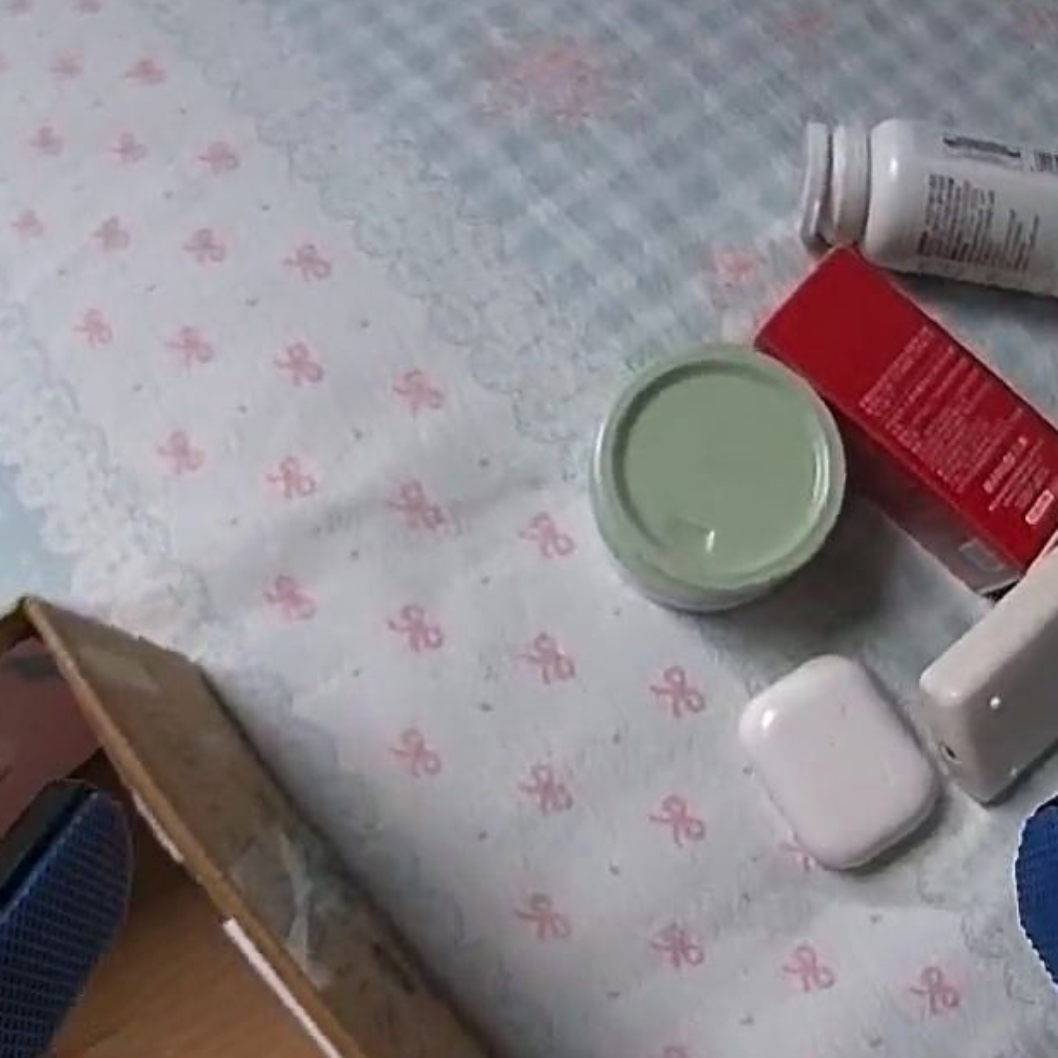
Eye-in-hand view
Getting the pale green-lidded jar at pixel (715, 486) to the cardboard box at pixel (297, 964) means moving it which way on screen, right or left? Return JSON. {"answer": "left"}
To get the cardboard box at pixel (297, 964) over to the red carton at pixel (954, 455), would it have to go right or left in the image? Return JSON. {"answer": "right"}
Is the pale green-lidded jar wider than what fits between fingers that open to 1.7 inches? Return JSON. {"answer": true}
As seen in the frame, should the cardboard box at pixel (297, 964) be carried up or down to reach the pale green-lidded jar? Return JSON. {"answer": "up"}
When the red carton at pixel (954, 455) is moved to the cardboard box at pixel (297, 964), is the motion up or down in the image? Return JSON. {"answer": "down"}
